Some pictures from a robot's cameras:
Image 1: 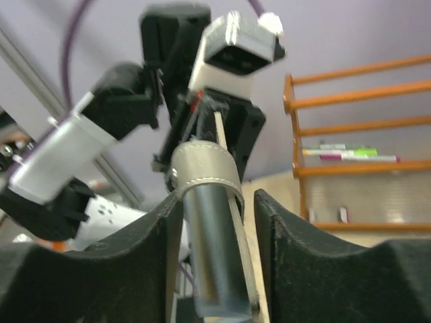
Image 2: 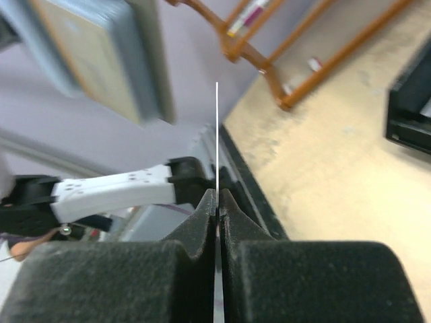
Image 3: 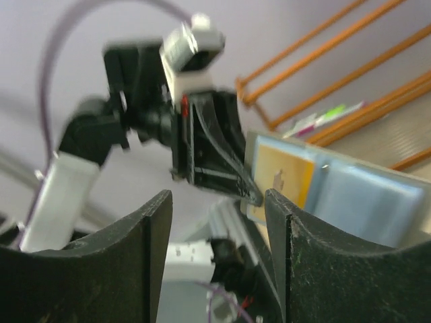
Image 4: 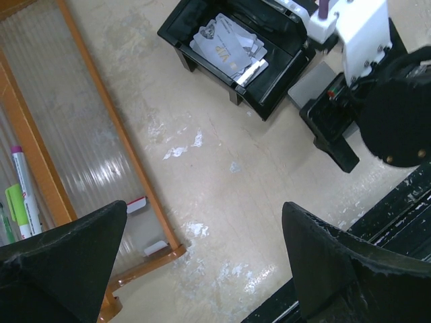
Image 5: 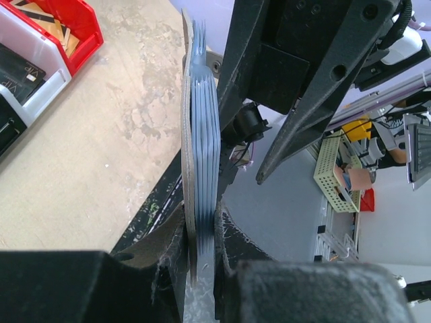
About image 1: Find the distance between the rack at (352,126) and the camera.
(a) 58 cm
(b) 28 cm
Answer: (a) 58 cm
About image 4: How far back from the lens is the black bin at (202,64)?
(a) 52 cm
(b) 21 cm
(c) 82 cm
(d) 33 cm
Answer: (d) 33 cm
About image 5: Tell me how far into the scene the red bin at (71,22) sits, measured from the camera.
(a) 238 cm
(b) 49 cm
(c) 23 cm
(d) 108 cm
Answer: (b) 49 cm
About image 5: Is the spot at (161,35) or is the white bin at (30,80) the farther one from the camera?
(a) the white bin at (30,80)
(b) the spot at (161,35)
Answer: (b) the spot at (161,35)
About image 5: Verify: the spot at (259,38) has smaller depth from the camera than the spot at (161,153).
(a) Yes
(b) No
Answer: (a) Yes
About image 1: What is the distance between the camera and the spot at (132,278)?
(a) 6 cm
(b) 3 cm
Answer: (a) 6 cm
